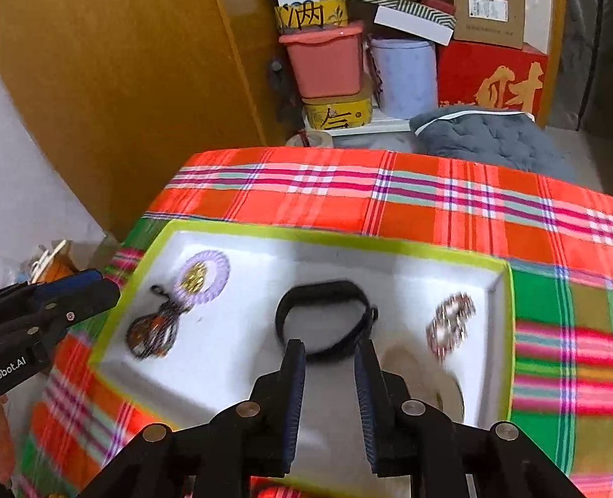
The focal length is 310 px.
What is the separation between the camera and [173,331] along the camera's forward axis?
22.0 cm

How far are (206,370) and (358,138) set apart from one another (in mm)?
857

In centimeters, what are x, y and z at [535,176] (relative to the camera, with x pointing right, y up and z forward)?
(23.7, 8.2, 25.2)

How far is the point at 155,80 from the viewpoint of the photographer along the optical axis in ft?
1.871

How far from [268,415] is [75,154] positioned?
3.511ft

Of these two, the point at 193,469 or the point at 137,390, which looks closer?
the point at 193,469

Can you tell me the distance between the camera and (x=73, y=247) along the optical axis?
0.753m

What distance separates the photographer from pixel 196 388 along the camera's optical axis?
0.192 meters

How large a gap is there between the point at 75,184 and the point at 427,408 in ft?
3.983

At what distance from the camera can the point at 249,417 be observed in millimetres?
71

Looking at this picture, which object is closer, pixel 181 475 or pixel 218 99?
pixel 181 475

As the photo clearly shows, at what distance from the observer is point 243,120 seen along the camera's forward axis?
66.2 centimetres

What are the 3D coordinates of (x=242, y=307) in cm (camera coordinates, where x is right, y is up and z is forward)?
(-4.9, -4.4, 22.7)

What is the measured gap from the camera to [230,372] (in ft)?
0.643

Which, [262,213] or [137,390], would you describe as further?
[262,213]

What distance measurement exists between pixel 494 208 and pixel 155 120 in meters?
0.752

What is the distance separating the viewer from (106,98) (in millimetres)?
599

